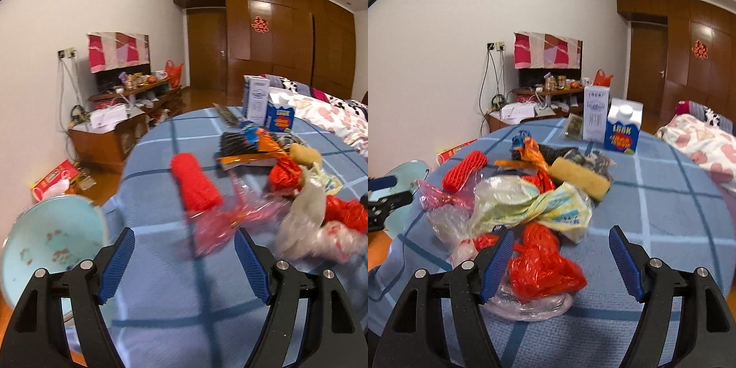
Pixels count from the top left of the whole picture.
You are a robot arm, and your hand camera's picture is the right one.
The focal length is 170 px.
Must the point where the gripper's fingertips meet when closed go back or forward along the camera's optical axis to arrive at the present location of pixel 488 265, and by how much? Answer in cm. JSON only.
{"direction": "back", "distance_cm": 5.4}

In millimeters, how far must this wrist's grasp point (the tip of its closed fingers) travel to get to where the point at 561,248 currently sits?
69

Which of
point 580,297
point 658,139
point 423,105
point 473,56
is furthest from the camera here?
point 473,56

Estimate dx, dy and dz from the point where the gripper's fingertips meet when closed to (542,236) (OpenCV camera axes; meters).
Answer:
(-0.015, 0.012, 0.030)

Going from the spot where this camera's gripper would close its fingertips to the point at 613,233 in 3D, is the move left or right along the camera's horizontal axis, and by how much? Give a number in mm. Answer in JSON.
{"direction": "right", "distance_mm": 32}

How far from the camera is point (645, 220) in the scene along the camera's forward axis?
20.9 cm

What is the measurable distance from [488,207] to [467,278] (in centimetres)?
10.8

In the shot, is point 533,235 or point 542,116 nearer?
point 533,235

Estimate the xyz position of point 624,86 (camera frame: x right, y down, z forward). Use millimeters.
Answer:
(1646, -2245, 3326)

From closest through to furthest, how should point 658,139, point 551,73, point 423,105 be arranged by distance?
point 658,139 → point 423,105 → point 551,73

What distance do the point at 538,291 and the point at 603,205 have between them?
158 millimetres

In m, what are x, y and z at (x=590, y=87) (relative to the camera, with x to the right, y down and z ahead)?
(0.083, -0.212, 0.336)

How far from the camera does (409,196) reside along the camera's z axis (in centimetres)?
17.4

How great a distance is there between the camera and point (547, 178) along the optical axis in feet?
0.792

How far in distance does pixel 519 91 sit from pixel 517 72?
9.10 inches

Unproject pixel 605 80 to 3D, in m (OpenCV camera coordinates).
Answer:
(0.605, -1.200, 1.703)

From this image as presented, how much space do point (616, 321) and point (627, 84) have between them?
4.313m

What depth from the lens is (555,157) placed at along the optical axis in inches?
11.49

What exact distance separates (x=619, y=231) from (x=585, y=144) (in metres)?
0.316

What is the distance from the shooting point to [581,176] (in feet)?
0.735

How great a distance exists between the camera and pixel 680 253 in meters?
0.157

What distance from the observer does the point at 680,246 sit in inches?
6.46

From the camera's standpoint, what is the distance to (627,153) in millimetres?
356

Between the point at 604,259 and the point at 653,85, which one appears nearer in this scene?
the point at 604,259

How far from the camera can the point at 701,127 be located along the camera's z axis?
2.725ft

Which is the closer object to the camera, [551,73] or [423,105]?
[423,105]

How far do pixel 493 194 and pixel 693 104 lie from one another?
5.633 ft
